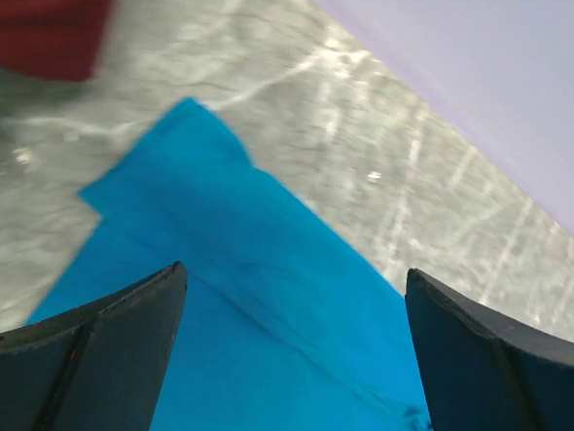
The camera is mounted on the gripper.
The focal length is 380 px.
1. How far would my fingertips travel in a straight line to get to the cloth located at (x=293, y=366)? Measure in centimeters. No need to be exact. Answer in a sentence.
The straight-line distance between the gripper tips and the cloth located at (x=293, y=366) is 19 cm.
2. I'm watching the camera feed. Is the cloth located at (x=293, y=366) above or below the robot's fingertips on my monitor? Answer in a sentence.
In the picture, the cloth located at (x=293, y=366) is below the robot's fingertips.
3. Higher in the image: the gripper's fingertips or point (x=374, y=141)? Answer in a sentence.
Point (x=374, y=141) is higher in the image.
